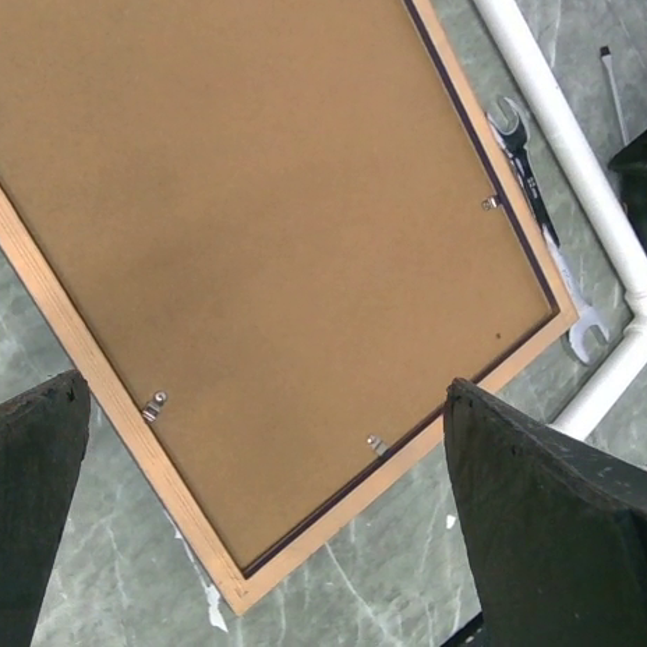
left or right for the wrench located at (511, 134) right
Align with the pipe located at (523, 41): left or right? right
